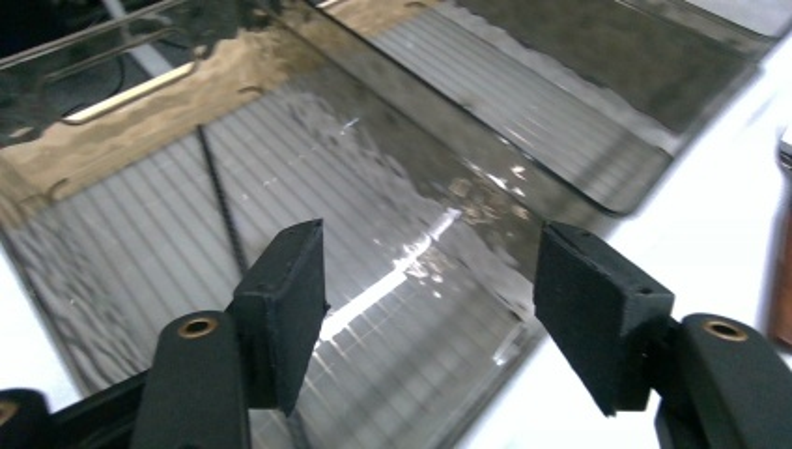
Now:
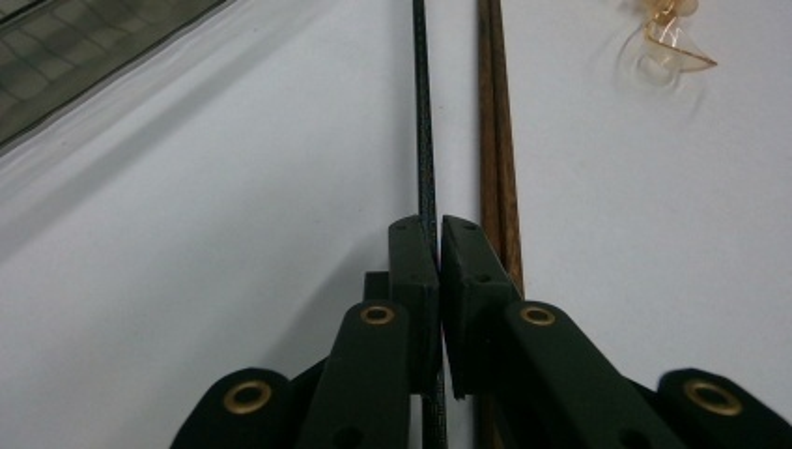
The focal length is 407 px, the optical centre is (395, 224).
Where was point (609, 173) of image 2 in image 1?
out of view
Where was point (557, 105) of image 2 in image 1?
out of view
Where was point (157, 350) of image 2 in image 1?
out of view
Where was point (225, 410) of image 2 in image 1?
on the gripper
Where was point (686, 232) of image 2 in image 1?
out of view
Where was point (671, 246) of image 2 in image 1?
out of view
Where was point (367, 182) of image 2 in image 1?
out of view
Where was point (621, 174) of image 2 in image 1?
out of view
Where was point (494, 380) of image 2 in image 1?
on the gripper
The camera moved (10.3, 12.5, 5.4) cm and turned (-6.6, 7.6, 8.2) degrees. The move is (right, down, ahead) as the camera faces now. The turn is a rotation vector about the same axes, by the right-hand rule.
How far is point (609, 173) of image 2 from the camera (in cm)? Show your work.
Match in image 1: out of view, so can't triangulate
Estimated depth ≈ 14.8 cm
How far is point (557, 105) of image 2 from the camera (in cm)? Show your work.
Match in image 1: out of view, so can't triangulate
Estimated depth ≈ 15.9 cm
